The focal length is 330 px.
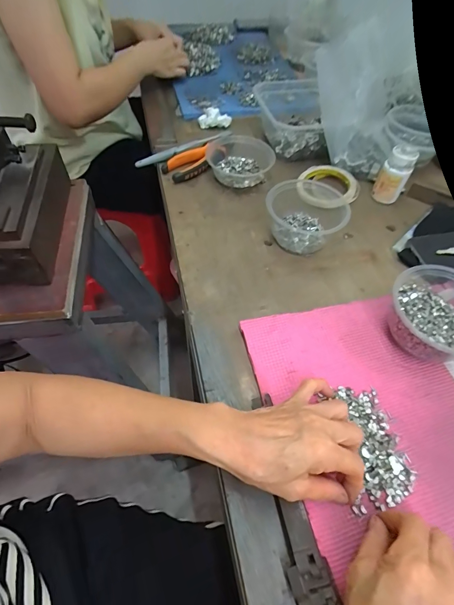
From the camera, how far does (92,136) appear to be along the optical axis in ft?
2.510

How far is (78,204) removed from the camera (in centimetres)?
58.2

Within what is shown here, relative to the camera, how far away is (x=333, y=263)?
19.21 inches

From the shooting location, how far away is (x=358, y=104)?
21.72 inches

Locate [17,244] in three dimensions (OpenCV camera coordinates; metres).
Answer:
(-0.268, -0.074, 0.429)

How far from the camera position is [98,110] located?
0.691 metres

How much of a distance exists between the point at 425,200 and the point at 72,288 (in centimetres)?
58.7

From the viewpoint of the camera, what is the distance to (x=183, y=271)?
46.2cm

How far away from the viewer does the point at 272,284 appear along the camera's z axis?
46.5cm

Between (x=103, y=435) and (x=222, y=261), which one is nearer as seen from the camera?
(x=103, y=435)

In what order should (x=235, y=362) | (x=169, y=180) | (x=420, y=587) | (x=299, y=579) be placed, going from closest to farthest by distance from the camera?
(x=420, y=587) < (x=299, y=579) < (x=235, y=362) < (x=169, y=180)

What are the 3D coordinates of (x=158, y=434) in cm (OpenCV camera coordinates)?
(-5.8, 11.2, 28.4)

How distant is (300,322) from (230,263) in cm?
13.3

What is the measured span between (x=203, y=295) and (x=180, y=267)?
0.184 ft

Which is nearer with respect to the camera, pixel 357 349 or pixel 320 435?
pixel 320 435

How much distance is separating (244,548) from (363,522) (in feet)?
0.355

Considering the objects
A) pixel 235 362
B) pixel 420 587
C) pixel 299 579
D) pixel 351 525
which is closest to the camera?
pixel 420 587

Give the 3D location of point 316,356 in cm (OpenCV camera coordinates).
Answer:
(10.4, 6.3, 39.0)

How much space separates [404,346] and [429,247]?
197 mm

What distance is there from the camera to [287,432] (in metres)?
0.276

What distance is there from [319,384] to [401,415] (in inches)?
4.07

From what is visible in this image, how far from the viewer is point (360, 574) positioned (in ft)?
0.787

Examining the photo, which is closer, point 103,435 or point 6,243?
point 103,435
